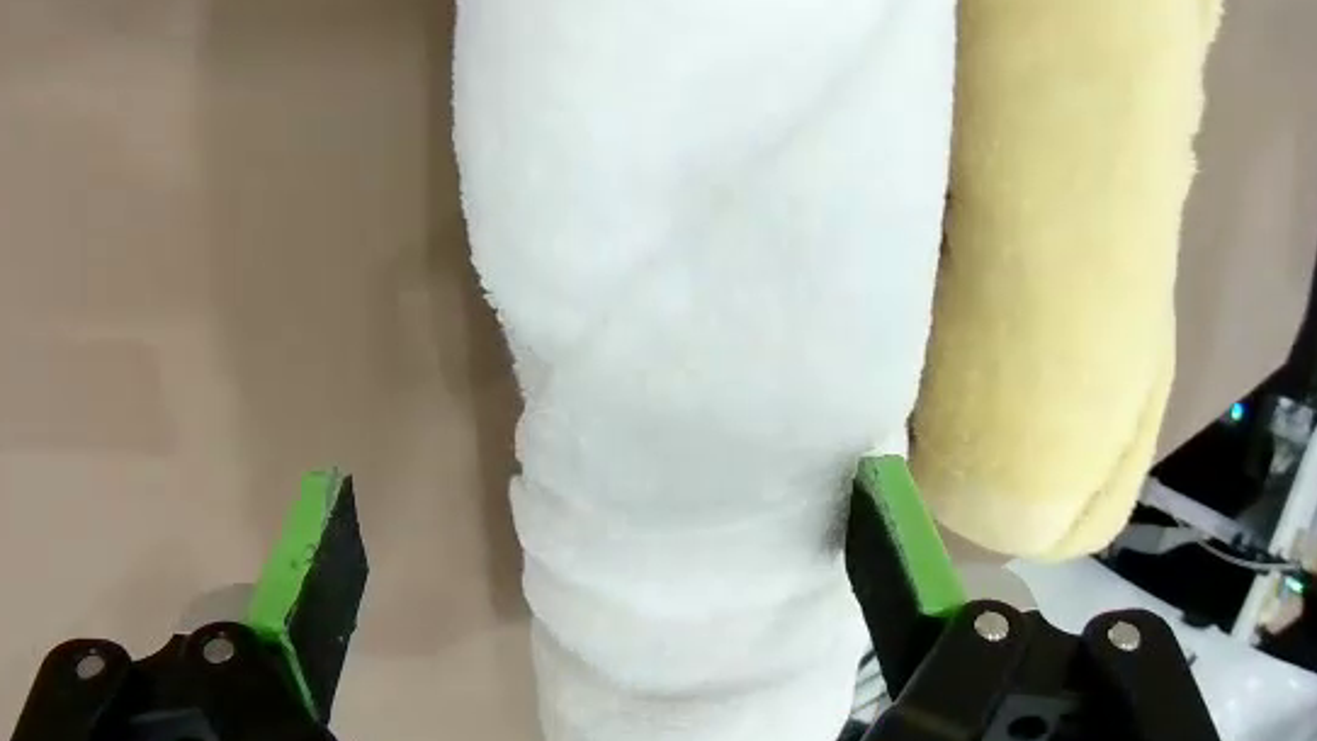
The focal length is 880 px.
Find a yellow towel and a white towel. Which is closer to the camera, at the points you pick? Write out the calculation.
Yellow towel: pixel (1067, 183), depth ~ 19.6 cm
White towel: pixel (703, 205), depth ~ 12.7 cm
Comparison: 12.7 < 19.6
Answer: white towel
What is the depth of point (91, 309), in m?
0.146
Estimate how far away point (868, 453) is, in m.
0.145
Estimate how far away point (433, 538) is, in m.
0.193
